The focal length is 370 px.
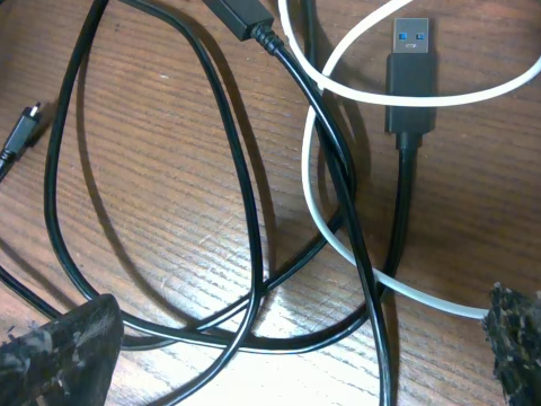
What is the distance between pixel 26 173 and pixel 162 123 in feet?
0.270

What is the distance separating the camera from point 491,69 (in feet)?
0.395

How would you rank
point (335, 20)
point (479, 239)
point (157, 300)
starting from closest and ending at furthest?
point (479, 239) < point (335, 20) < point (157, 300)

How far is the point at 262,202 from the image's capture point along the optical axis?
14.8 cm

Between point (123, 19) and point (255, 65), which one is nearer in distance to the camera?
point (255, 65)

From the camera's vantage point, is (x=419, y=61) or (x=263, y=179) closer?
(x=419, y=61)

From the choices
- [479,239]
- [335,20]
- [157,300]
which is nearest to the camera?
[479,239]

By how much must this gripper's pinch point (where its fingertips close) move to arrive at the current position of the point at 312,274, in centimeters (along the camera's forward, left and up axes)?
(4.4, -0.9, 0.7)

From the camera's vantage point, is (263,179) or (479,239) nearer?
(479,239)

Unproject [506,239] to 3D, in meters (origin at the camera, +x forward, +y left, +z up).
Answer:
(0.117, -0.079, -0.012)

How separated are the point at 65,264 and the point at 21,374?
0.394ft

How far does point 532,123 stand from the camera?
11.6cm

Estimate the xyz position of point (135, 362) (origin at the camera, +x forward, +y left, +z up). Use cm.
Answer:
(16.4, 5.8, -7.0)

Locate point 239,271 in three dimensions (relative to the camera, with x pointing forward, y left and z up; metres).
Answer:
(0.149, 0.012, -0.028)

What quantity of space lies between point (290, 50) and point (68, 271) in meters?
0.139

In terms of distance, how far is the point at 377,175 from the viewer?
0.132 m

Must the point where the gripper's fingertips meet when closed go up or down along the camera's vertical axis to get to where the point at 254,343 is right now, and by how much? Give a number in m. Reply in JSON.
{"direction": "down", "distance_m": 0.021}

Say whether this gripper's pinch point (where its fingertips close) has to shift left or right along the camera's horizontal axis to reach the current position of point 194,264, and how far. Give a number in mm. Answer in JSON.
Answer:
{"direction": "left", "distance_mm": 39}

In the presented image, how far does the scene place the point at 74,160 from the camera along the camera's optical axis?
182mm

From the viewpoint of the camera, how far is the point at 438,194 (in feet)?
0.409

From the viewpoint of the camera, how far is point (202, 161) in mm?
158

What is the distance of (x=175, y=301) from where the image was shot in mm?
159

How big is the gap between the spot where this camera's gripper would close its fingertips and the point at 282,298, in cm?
4.8

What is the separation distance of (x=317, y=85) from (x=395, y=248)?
68 millimetres

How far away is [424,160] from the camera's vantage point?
127mm

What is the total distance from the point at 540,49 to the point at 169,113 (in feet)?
0.475

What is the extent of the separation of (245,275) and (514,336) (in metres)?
0.095
